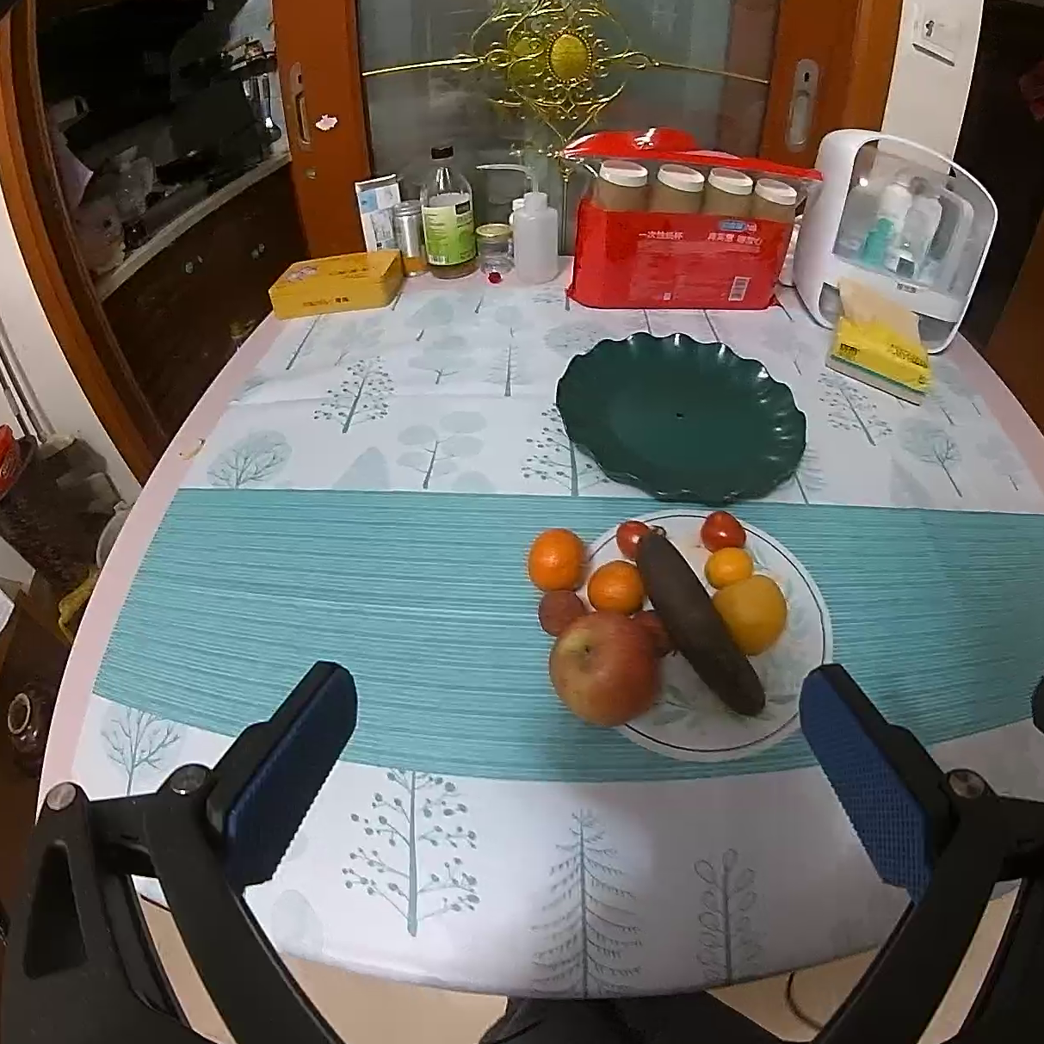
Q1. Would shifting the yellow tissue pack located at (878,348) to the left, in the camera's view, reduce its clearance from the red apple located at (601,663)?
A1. yes

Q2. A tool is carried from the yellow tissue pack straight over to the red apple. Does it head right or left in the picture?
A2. left

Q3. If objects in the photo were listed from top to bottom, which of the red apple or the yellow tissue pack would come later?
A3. the red apple

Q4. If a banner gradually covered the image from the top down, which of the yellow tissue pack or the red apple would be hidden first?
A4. the yellow tissue pack

